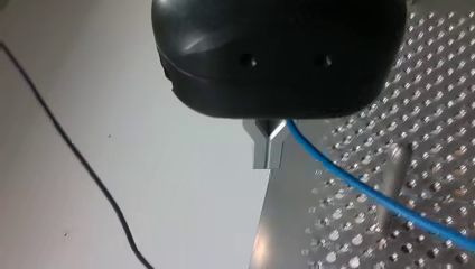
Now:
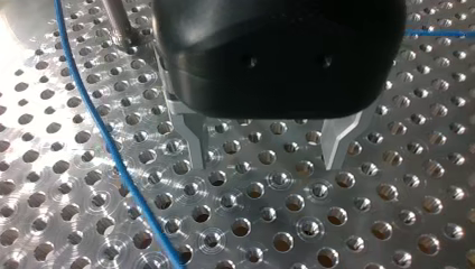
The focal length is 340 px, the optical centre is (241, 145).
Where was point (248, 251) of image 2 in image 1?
out of view
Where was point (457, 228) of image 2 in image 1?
out of view
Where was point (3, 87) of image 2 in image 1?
out of view
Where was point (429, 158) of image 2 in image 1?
out of view
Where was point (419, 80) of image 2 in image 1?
out of view
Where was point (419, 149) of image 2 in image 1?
out of view
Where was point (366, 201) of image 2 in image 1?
out of view
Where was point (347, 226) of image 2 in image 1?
out of view
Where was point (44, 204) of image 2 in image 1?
out of view
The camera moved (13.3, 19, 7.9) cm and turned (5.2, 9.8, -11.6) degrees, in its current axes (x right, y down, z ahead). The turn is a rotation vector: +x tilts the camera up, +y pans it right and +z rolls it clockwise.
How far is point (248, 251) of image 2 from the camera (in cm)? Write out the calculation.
Match in image 1: out of view, so can't triangulate
Depth by eye ≈ 15.2 cm
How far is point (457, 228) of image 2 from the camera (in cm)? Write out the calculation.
Match in image 1: out of view, so can't triangulate
Depth by eye ≈ 15.5 cm
